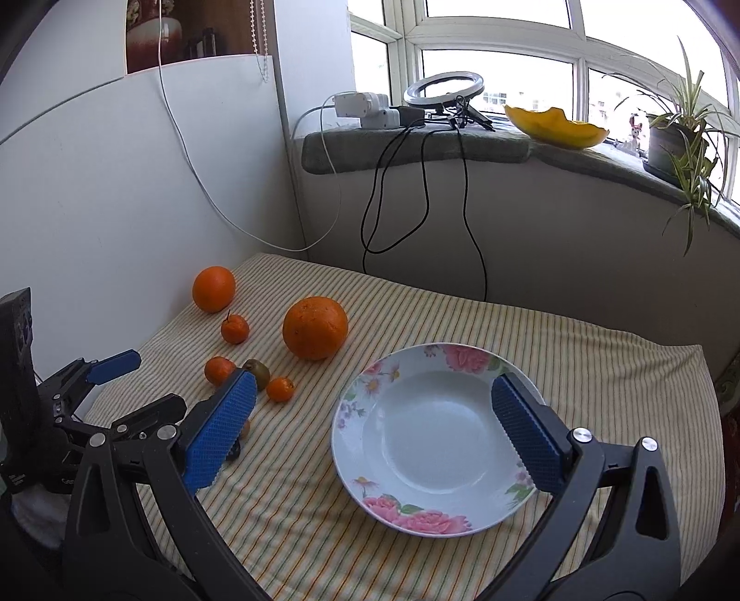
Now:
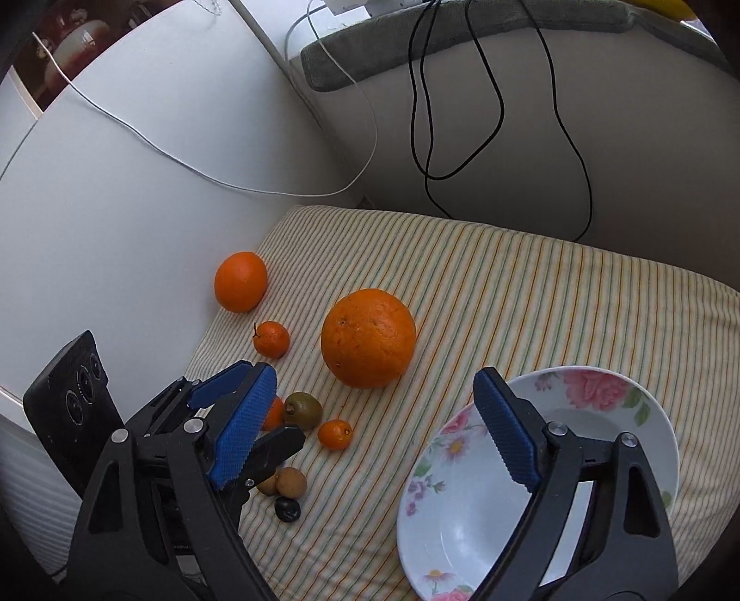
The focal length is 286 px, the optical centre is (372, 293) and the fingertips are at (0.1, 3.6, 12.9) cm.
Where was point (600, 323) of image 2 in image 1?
[473, 336]
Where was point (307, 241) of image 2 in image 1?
[271, 274]
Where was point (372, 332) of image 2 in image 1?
[324, 312]
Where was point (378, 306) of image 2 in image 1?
[329, 302]
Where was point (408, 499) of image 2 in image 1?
[339, 416]
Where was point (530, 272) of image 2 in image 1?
[427, 307]
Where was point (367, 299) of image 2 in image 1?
[322, 298]
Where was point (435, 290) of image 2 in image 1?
[362, 311]
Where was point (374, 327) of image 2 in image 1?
[326, 310]
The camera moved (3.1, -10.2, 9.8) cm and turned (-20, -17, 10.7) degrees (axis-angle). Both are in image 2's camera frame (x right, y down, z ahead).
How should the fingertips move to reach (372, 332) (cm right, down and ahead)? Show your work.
In image 1: (324, 312)
Lens distortion: small
Without the rotation = (324, 312) rotated by (20, 17, -10.7) degrees = (405, 211)
Parallax in y = 211 - 332 = -121 px
Pixels from centre = 211 - 293 = -82 px
Depth = (focal length · move down - pixels from centre · move ahead) / parallax = (286 · (-10.2) - (-82) · 9.8) / (-121) = (-2917.2 - (-803.6)) / (-121) = -2113.6 / (-121) = 17.5 cm
Right of the camera = (x - centre x) · depth / focal length = (372 - 372) · 17.5 / 286 = 0.0 cm
Down from the camera = (y - centre y) · depth / focal length = (332 - 293) · 17.5 / 286 = 2.4 cm
From the fingertips = (right, down, depth) - fingertips = (0.0, 2.4, 17.5) - (0.1, 3.6, 12.9) = (-0.1, -1.2, 4.6) cm
Between the fingers? no
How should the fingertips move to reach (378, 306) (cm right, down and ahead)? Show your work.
In image 1: (329, 302)
Lens distortion: small
Without the rotation = (329, 302) rotated by (20, 17, -10.7) degrees = (408, 199)
Parallax in y = 199 - 306 = -107 px
Pixels from centre = 199 - 293 = -94 px
Depth = (focal length · move down - pixels from centre · move ahead) / parallax = (286 · (-10.2) - (-94) · 9.8) / (-107) = (-2917.2 - (-921.2)) / (-107) = -1996 / (-107) = 18.7 cm
Right of the camera = (x - centre x) · depth / focal length = (378 - 372) · 18.7 / 286 = 0.4 cm
Down from the camera = (y - centre y) · depth / focal length = (306 - 293) · 18.7 / 286 = 0.8 cm
From the fingertips = (right, down, depth) - fingertips = (0.4, 0.8, 18.7) - (0.1, 3.6, 12.9) = (0.3, -2.8, 5.8) cm
Between the fingers? no
